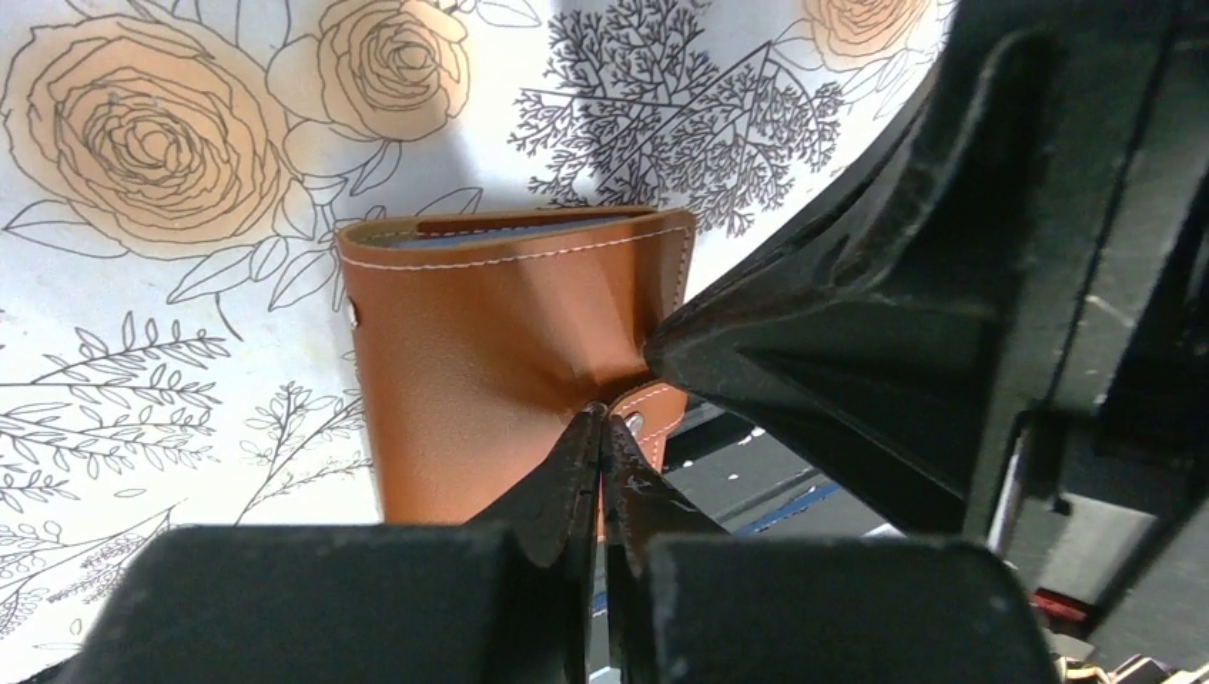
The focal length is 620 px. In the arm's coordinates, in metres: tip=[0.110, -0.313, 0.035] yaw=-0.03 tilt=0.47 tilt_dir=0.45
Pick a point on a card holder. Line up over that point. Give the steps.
Card holder: pixel (509, 305)
Spot straight below the gripper: (586, 405)
Error right in the picture ≈ -0.017 m
Error up in the picture ≈ 0.035 m
Picture right, in the arm's axes = (cos(yaw), sin(yaw)) = (cos(-0.03), sin(-0.03)) = (1.000, -0.030)
Picture up, in the arm's axes = (-sin(yaw), cos(yaw)) = (0.030, 1.000)
Move = error right * picture right + error up * picture up = -0.017 * (1.000, -0.030) + 0.035 * (0.030, 1.000) = (-0.016, 0.036) m
New position = tip + move = (0.110, -0.313) + (-0.016, 0.036) = (0.094, -0.277) m
Length of the move = sqrt((-0.016)^2 + 0.036^2) = 0.039 m
Already lined up (within 0.02 m)? 0.039 >= 0.02, so no
